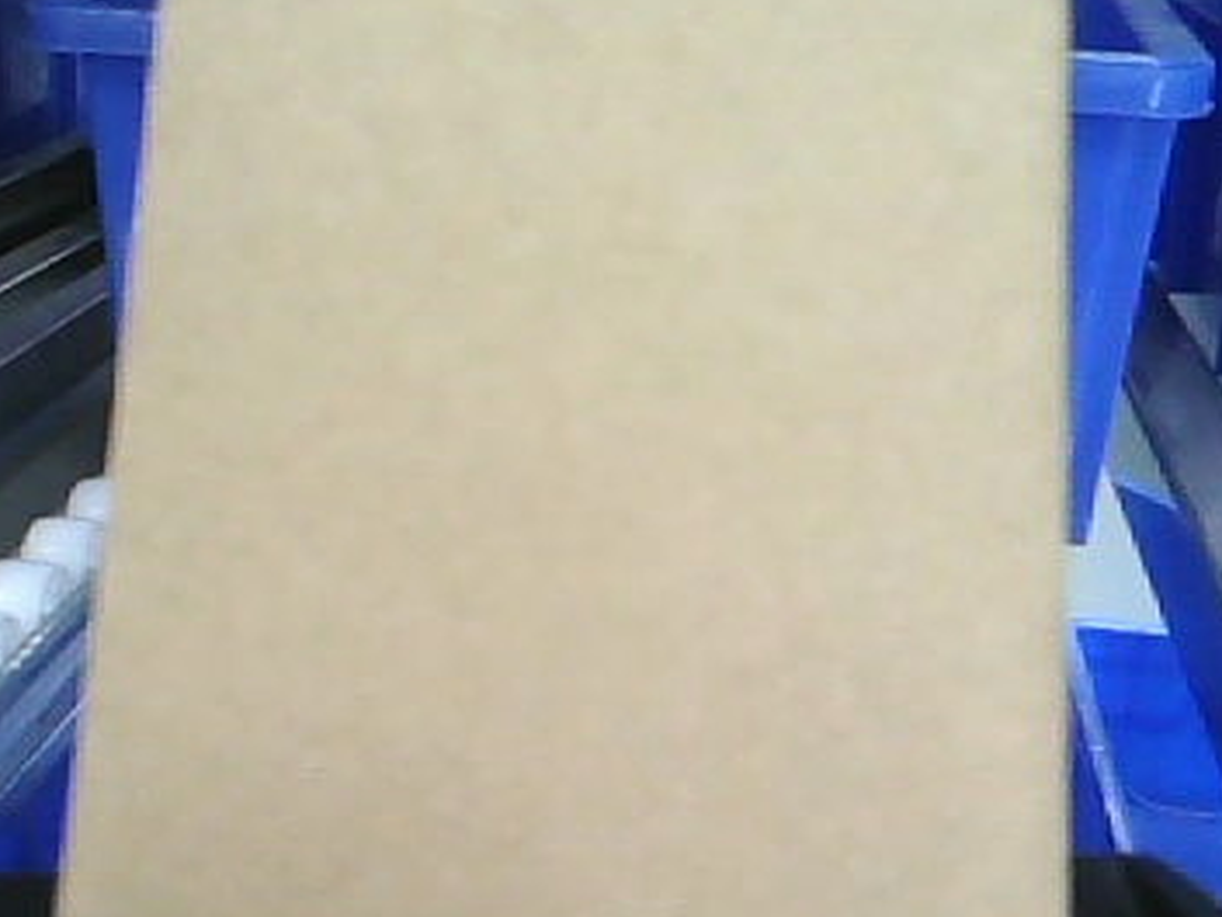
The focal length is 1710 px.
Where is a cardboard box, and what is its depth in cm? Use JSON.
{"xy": [574, 428], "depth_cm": 8.2}
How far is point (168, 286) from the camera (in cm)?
8.5
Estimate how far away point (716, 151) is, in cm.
8.4
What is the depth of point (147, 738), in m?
0.08
